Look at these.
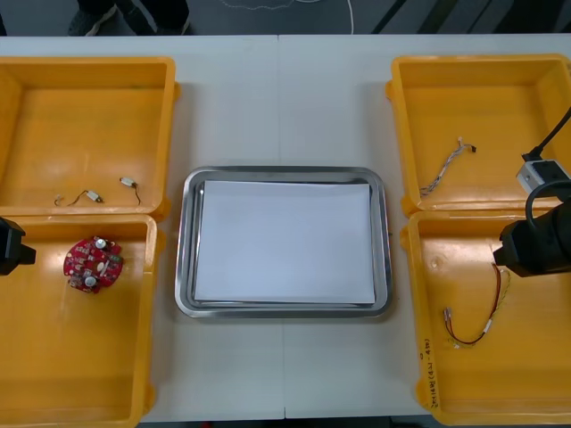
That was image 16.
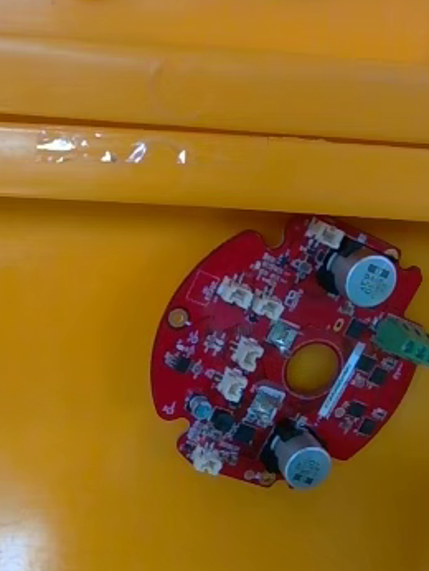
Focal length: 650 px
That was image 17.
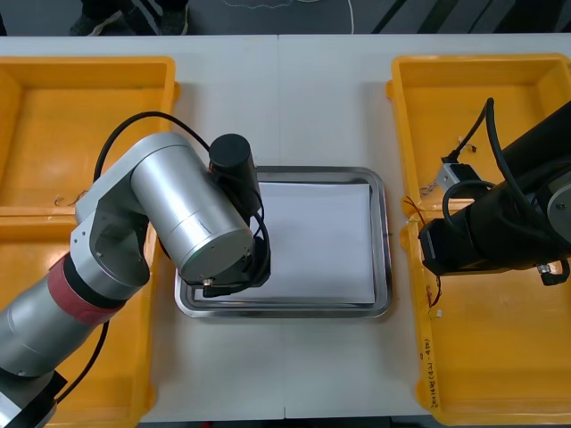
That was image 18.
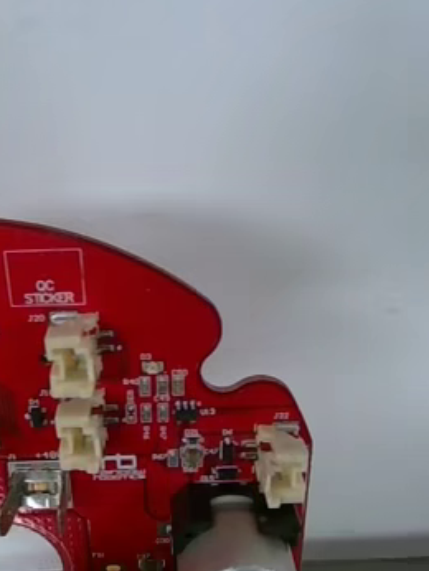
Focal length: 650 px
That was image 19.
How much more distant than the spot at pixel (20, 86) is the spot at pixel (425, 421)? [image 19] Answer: 40 mm
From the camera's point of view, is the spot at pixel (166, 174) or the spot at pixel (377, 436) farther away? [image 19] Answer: the spot at pixel (377, 436)
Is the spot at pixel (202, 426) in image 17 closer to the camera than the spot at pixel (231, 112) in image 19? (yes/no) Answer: no
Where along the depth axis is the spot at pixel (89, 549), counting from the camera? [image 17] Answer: 229 mm
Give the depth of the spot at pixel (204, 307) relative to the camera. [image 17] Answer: 197 mm
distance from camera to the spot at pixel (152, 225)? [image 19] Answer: 125 mm
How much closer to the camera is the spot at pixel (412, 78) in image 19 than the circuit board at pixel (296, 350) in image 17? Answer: 86 mm
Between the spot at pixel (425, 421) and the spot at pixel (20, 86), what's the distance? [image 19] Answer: 112 mm
